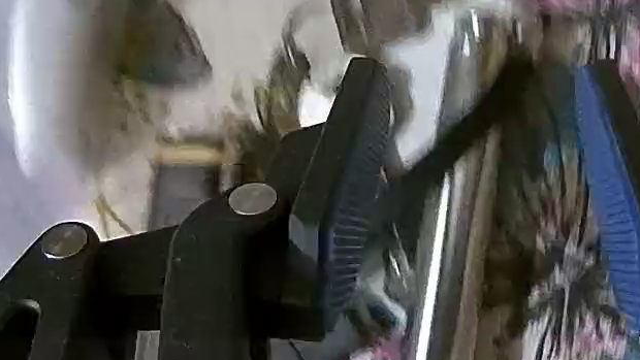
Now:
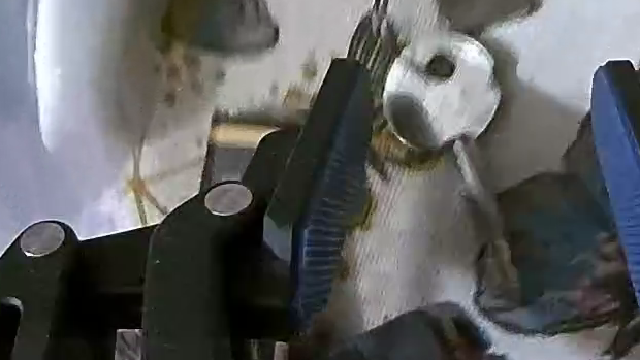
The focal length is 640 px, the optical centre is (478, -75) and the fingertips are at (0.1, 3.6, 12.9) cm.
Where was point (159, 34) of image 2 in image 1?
[112, 73]
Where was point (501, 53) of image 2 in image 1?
[396, 71]
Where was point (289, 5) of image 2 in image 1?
[218, 42]
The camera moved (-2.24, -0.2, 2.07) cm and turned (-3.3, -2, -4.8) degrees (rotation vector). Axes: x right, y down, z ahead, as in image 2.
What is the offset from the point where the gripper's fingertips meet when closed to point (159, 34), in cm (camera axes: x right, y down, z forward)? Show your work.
In image 1: (112, 73)
Lens distortion: too large to triangulate
Depth ~ 13.7 cm
Right of the camera ~ -7.6 cm
Down from the camera ~ 2.6 cm
Offset = (right, down, depth) - fingertips = (-7.6, 2.6, 13.7) - (0.1, 3.6, 12.9) = (-7.7, -1.0, 0.8) cm
Between the fingers? no
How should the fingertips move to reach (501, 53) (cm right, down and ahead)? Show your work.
In image 1: (396, 71)
Lens distortion: small
Without the rotation = (396, 71) rotated by (3.3, 2, 4.8) degrees = (409, 26)
Shift in x = 409 - 501 = -92 px
Pixels from centre = 409 - 478 = -69 px
Depth = (focal length * move right - pixels from centre * move ahead) / shift = (640 * (-2.24) - (-69) * 2.07) / (-92) = (-1433.6 - (-142.83)) / (-92) = -1290.77 / (-92) = 14.0 cm
Right of the camera = (x - centre x) * depth / focal length = (501 - 478) * 14.0 / 640 = 0.5 cm
Down from the camera = (y - centre y) * depth / focal length = (53 - (-75)) * 14.0 / 640 = 2.8 cm
Offset = (right, down, depth) - fingertips = (0.5, 2.8, 14.0) - (0.1, 3.6, 12.9) = (0.4, -0.8, 1.1) cm
Between the fingers? maybe
